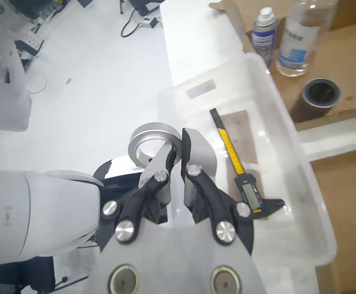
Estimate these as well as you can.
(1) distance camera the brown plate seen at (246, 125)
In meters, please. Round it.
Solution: 0.28m
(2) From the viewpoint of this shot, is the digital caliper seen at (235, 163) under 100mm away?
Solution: no
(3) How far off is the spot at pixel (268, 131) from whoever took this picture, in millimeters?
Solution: 255mm
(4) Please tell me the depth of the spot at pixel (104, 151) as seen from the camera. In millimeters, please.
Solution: 1531mm
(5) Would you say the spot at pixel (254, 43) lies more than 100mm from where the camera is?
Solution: yes
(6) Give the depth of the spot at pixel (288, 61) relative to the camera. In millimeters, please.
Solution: 231mm
